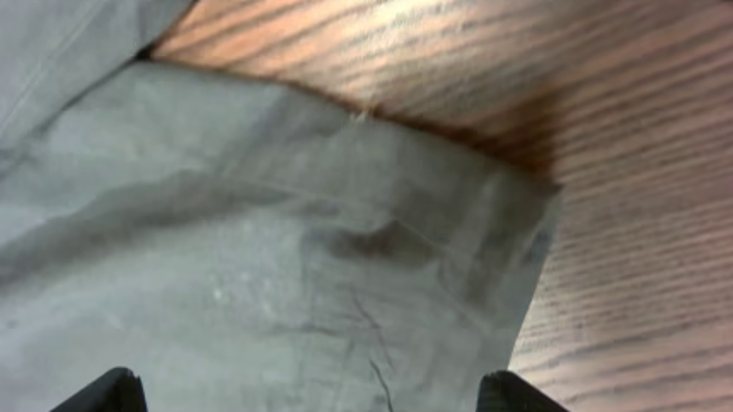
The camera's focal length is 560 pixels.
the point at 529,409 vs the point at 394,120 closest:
The point at 529,409
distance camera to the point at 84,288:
21.9 cm
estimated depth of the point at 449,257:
17.8 cm
